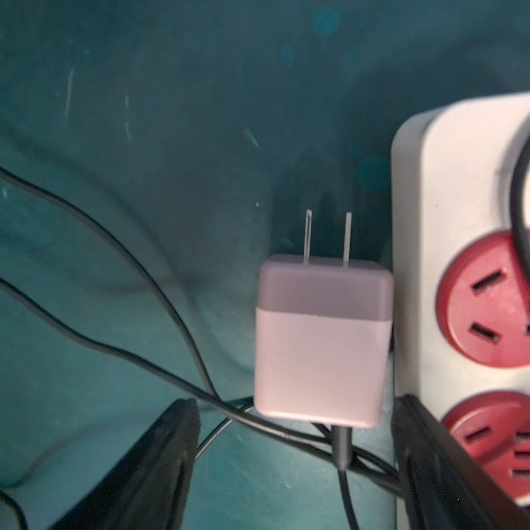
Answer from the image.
The pale pink plug adapter at 323,299: lateral and vertical shift needed to align the TCP in m? Leave out the unit. Use signs: + is right and down.
[0.005, -0.039]
how far forward along the tool axis is the pale pink plug adapter at 323,299 relative to the finger tips
[m] Leave out the unit.
0.007
